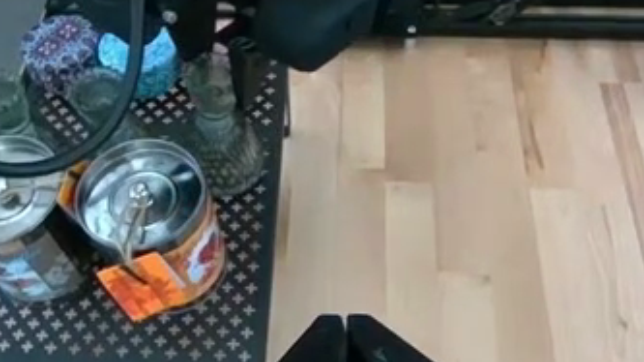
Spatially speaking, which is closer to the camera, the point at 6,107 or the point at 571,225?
the point at 6,107

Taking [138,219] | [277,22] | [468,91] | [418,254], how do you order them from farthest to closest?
[468,91]
[418,254]
[138,219]
[277,22]

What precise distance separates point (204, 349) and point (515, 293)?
30.5cm

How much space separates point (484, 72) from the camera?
0.72 metres

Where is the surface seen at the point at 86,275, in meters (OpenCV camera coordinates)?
(-0.158, 0.063, 0.405)

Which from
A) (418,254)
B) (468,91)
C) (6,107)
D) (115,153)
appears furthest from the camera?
(468,91)

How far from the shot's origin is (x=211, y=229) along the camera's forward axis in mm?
373

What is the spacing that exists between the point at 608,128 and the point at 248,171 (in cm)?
41.6

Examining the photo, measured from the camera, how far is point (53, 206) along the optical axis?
1.145ft

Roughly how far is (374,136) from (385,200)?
0.08 m

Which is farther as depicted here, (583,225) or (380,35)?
(380,35)

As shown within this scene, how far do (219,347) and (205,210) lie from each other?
96 millimetres

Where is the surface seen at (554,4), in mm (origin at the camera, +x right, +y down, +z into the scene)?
(270, -204, 767)

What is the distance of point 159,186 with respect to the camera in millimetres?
359

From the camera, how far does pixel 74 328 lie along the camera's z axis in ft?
1.31

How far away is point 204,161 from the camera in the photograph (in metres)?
0.45

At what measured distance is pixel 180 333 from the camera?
15.69 inches

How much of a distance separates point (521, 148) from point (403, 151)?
121 millimetres

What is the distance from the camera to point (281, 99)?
515 millimetres

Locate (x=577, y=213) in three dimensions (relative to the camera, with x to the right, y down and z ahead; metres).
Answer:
(0.244, 0.033, 0.617)

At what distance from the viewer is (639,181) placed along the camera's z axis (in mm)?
641

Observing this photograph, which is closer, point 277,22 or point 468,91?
point 277,22

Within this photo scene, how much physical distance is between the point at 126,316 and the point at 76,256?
53 mm
